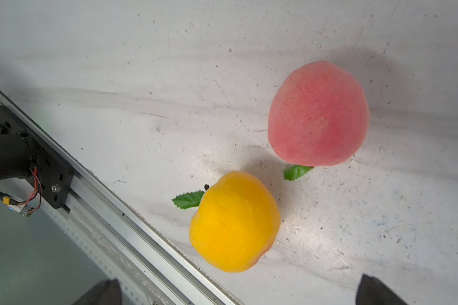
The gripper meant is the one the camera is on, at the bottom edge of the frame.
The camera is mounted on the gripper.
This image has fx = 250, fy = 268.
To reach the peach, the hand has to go right.
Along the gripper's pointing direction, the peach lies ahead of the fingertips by 9.0 centimetres.
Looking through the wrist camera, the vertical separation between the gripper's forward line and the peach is 3.7 centimetres up.
